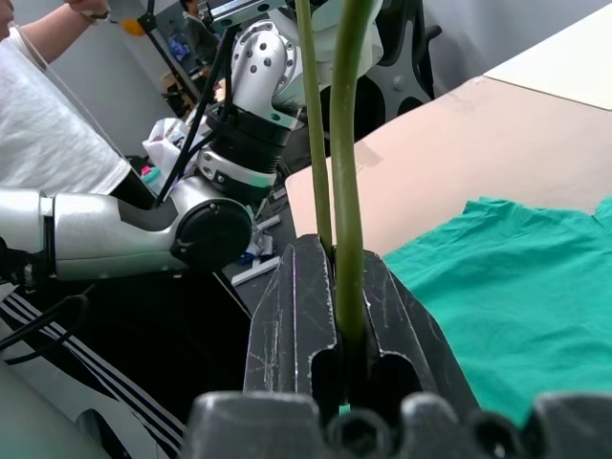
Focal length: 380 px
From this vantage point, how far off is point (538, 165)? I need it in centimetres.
40.5 cm.
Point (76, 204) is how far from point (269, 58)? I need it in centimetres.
17.8 cm.
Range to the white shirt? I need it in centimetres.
66.3 cm.
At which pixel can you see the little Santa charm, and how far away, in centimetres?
Not found.
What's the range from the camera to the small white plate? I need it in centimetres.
Not in frame.
